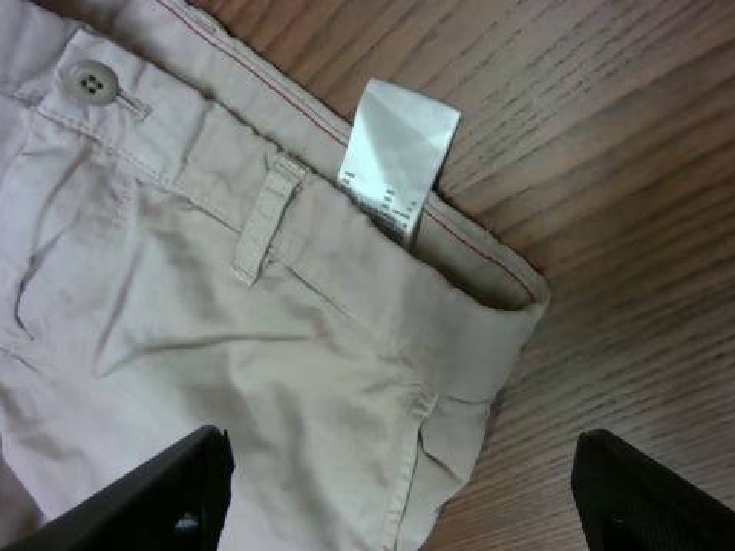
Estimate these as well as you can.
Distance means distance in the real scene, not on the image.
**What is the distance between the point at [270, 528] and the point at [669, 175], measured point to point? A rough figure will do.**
about 0.22 m

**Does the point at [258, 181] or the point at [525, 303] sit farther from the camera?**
the point at [258, 181]

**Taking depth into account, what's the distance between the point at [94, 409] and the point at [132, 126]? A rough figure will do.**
about 0.14 m

